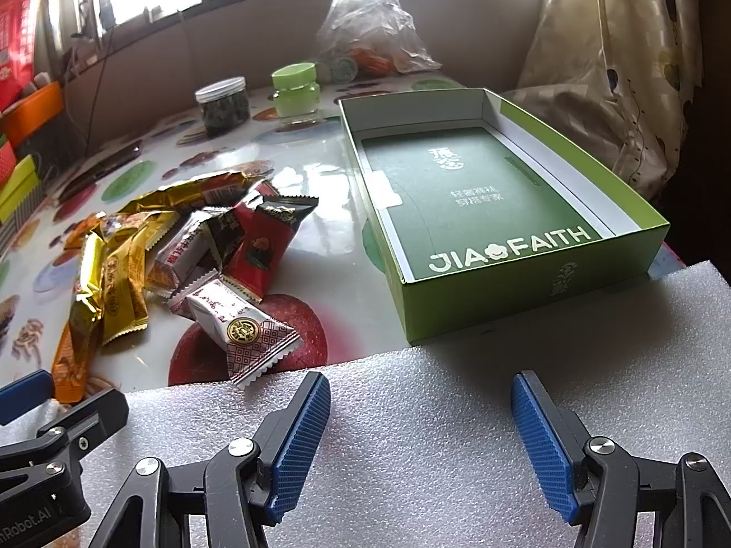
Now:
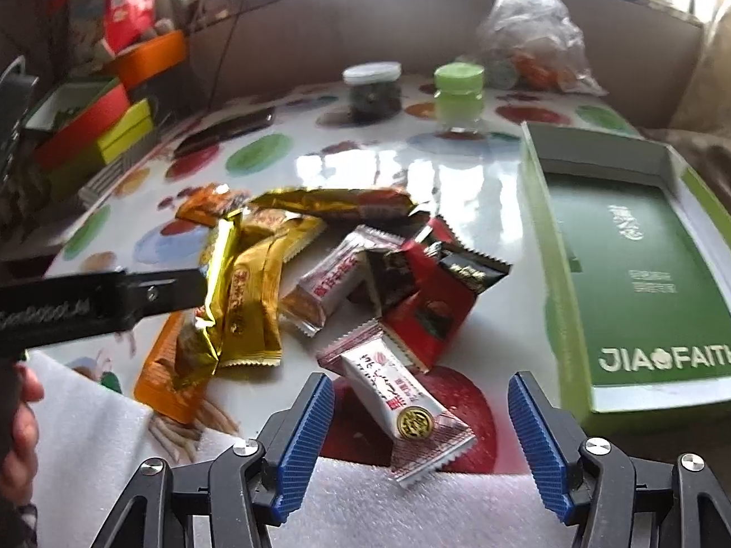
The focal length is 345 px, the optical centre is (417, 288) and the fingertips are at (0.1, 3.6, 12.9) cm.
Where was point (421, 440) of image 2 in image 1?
[250, 344]
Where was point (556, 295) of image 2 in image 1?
[370, 218]
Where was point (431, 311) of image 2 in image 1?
[255, 249]
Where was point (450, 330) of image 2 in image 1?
[273, 259]
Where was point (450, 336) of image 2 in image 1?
[274, 264]
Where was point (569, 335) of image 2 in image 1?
[382, 244]
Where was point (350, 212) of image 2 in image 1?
[197, 200]
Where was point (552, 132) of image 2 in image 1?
[371, 100]
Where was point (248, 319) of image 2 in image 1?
[120, 298]
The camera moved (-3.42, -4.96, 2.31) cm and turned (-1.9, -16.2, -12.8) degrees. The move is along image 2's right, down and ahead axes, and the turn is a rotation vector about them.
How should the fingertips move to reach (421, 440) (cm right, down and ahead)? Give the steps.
Match in image 1: (250, 344)
Lens distortion: noticeable, but triangulation still works here
Without the rotation = (250, 344) rotated by (1.9, 16.2, 12.8) degrees = (352, 303)
Disparity in y = 303 − 440 = -137 px
Pixels from centre = 303 − 288 = 15 px
Depth = (focal length × move down − pixels from centre × move ahead) / disparity = (345 × (-4.96) − 15 × 2.31) / (-137) = (-1711.2 − 34.65) / (-137) = -1745.85 / (-137) = 12.7 cm
Right of the camera ≈ 0.1 cm
Down from the camera ≈ 6.0 cm
From the fingertips = (right, down, depth) − fingertips = (0.1, 6.0, 12.7) − (0.1, 3.6, 12.9) = (0.0, 2.4, -0.2) cm
Between the fingers? no
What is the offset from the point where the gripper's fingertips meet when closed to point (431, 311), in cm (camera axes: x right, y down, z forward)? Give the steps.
Match in image 1: (255, 249)
Lens distortion: small
Without the rotation = (255, 249) rotated by (1.9, 16.2, 12.8) degrees = (374, 219)
Disparity in y = 219 − 311 = -92 px
Pixels from centre = 219 − 288 = -69 px
Depth = (focal length × move down − pixels from centre × move ahead) / disparity = (345 × (-4.96) − (-69) × 2.31) / (-92) = (-1711.2 − (-159.39)) / (-92) = -1551.81 / (-92) = 16.9 cm
Right of the camera = (x − centre x) × depth / focal length = (431 − 417) × 16.9 / 345 = 0.7 cm
Down from the camera = (y − centre y) × depth / focal length = (311 − 288) × 16.9 / 345 = 1.1 cm
From the fingertips = (right, down, depth) − fingertips = (0.7, 1.1, 16.9) − (0.1, 3.6, 12.9) = (0.6, -2.5, 4.0) cm
Between the fingers? no
